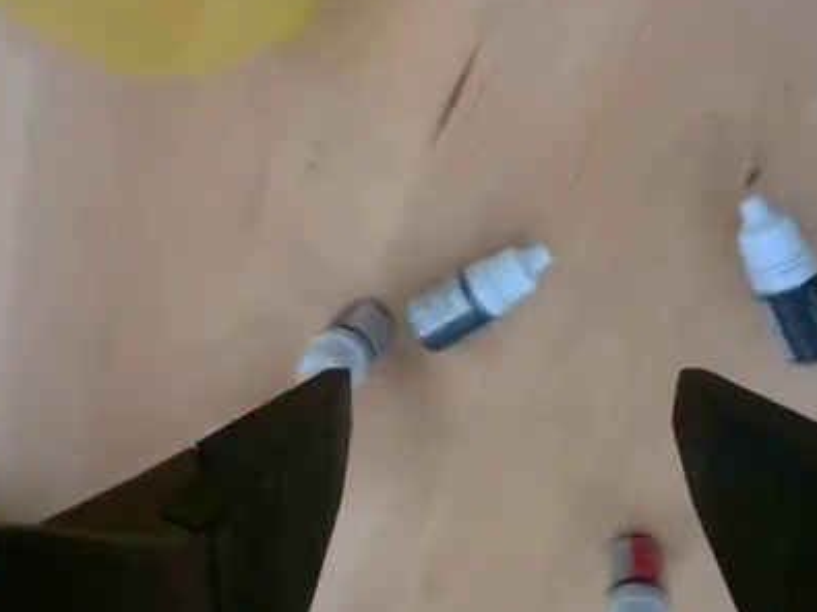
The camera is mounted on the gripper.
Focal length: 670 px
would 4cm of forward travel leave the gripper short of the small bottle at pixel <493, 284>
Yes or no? Yes
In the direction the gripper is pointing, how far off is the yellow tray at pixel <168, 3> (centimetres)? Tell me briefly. Approx. 13.4cm.
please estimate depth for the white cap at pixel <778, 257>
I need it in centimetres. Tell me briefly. 17.6cm from the camera.
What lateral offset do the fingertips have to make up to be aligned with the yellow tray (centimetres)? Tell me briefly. Roughly 9.8cm left.
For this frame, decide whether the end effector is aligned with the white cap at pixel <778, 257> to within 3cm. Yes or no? No
